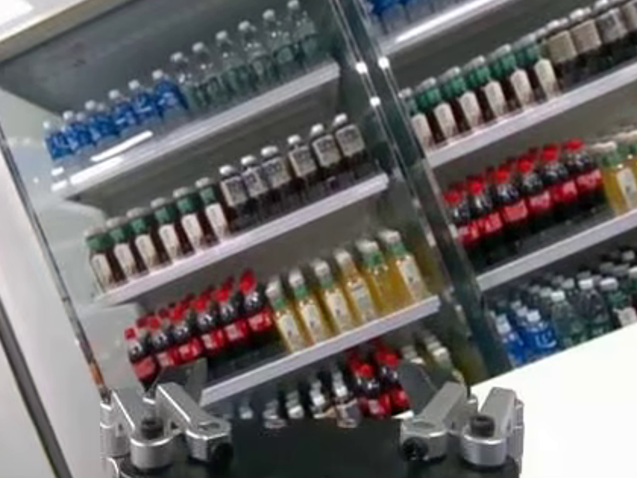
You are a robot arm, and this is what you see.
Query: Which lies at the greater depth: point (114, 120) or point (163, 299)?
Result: Point (163, 299)
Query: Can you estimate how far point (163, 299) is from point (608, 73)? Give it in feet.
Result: 5.0 feet
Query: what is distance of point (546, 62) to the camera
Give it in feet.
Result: 4.7 feet
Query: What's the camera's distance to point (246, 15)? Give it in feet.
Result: 5.1 feet
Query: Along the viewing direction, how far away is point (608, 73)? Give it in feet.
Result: 4.8 feet
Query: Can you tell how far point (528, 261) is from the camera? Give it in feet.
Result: 4.5 feet
